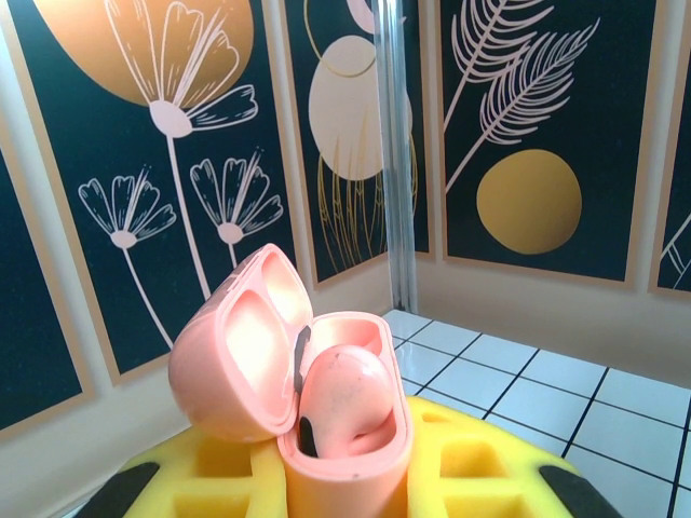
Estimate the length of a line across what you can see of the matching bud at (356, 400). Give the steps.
True span ≈ 1.5 cm
Edges: (301, 405), (390, 398)
Span in the image = √((390 - 301)² + (405 - 398)²) = 89 px
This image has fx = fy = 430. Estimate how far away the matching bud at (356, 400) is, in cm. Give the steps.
Distance from the camera = focal length × true span / span in the image = 430 × 1.5 / 89 = 7.2 cm
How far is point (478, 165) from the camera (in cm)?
76.3
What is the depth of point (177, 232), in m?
0.561
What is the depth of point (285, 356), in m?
0.081
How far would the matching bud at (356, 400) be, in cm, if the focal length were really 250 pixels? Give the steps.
Distance from the camera = focal length × true span / span in the image = 250 × 1.5 / 89 = 4.2 cm
